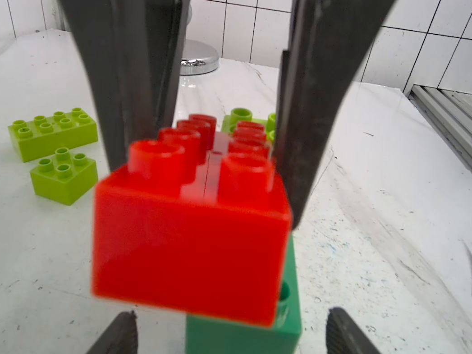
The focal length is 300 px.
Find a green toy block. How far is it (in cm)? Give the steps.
Position in the image: (64, 175)
Edges: (48, 157), (81, 196)
Apparent size = √((81 - 48)² + (196 - 157)²) = 51 px
Real size ≈ 3.5 cm
Depth = focal length · real size / apparent size = 300 · 3.5 / 51 = 20.6 cm
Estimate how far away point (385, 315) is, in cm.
16.8
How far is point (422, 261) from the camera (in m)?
0.204
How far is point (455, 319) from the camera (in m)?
0.171
